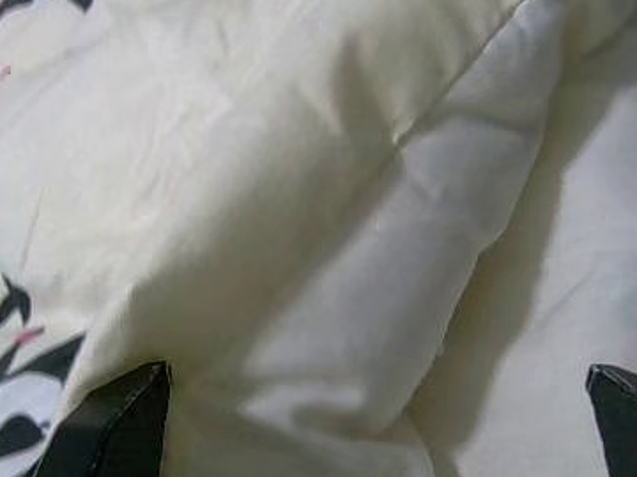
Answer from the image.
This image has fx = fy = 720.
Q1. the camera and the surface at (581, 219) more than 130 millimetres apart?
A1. Yep.

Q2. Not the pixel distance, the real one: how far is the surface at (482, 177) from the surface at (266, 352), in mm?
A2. About 63 millimetres.

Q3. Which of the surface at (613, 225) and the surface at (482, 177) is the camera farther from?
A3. The surface at (613, 225).

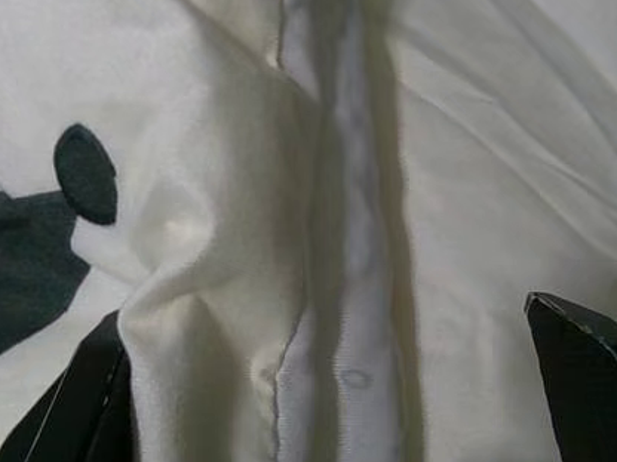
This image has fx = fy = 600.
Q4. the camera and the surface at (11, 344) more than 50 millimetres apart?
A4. Yep.

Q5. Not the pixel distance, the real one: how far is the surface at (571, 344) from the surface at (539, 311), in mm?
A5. About 12 millimetres.

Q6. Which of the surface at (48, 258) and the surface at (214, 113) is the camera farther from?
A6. The surface at (48, 258).

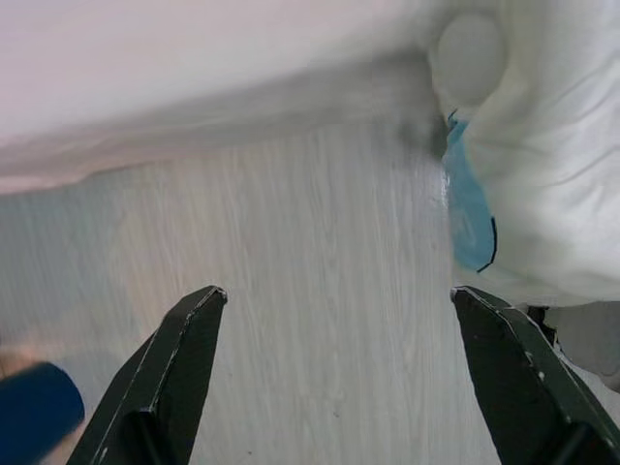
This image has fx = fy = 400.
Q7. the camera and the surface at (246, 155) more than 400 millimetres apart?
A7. Yep.

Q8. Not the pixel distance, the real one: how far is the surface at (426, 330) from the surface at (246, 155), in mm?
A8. About 457 millimetres.

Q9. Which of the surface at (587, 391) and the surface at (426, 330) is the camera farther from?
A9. The surface at (426, 330).

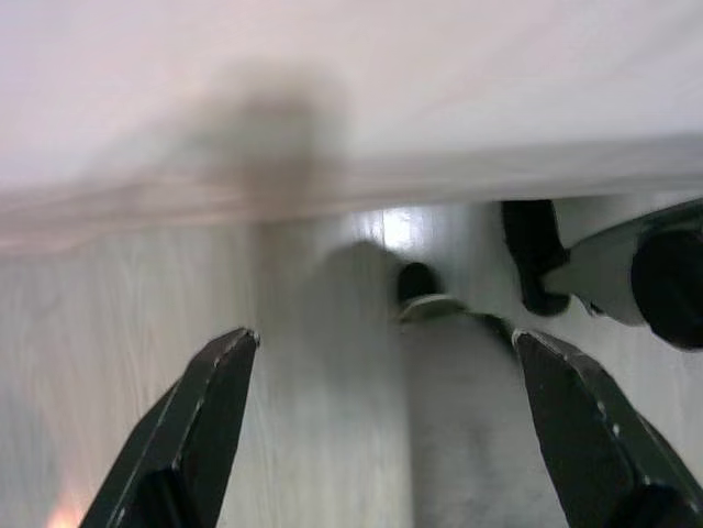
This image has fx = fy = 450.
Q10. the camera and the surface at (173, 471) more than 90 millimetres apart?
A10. Nope.

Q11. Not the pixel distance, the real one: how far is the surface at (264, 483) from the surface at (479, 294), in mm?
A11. About 425 millimetres.

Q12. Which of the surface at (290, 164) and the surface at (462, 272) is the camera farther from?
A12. The surface at (462, 272).

